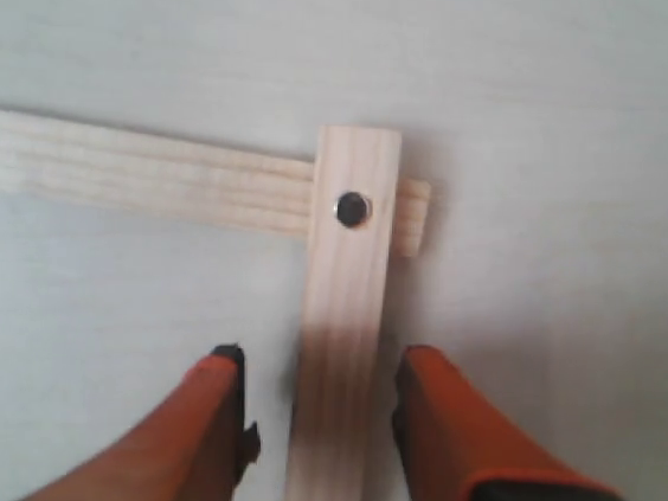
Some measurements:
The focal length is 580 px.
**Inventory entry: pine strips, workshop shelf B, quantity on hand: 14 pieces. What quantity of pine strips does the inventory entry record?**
14 pieces

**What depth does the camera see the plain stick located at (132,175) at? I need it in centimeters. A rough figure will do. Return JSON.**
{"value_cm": 12}

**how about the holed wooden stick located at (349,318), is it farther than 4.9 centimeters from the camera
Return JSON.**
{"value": true}

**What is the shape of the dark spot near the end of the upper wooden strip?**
Round

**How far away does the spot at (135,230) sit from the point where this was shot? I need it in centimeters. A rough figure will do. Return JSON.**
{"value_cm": 13}

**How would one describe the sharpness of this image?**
The image is somewhat soft and blurry, with little fine detail.

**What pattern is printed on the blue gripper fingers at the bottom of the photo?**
The gripper fingers are not blue; they are orange-red and black.

